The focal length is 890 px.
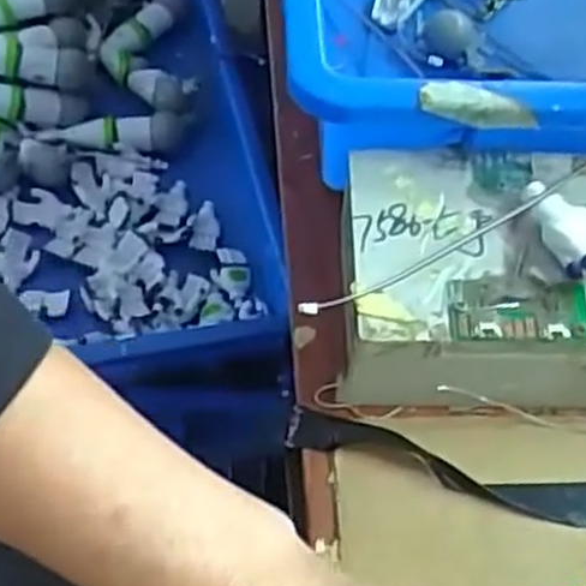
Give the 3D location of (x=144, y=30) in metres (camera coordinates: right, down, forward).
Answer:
(-0.146, -0.260, 0.883)

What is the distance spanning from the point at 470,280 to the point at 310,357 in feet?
0.25

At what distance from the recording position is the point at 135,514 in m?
0.26

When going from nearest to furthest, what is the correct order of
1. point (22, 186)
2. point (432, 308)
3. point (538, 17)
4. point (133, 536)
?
1. point (133, 536)
2. point (432, 308)
3. point (538, 17)
4. point (22, 186)

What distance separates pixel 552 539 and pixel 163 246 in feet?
1.64

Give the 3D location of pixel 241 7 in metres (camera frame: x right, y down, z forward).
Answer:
(-0.068, -0.381, 1.186)

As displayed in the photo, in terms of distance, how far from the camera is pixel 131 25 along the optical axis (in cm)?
88.1

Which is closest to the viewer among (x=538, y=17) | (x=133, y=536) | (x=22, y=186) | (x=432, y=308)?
(x=133, y=536)

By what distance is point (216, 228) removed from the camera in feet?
2.52

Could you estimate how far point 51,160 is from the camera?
77.8 centimetres

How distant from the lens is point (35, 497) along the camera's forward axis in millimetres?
261

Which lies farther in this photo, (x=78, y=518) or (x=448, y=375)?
(x=448, y=375)

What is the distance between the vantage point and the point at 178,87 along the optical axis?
0.83 metres

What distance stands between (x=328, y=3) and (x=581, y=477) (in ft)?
0.91

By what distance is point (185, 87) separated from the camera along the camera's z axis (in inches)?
32.34

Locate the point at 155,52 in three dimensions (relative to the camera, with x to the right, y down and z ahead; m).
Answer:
(-0.135, -0.236, 0.875)

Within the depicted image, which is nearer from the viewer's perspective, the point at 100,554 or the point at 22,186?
the point at 100,554

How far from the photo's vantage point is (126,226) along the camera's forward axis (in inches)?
30.19

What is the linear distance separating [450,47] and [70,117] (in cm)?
46.7

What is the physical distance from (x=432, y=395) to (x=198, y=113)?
1.833 feet

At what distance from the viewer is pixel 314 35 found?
367 mm

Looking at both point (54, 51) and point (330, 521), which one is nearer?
point (330, 521)

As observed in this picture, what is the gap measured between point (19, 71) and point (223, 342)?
13.15 inches
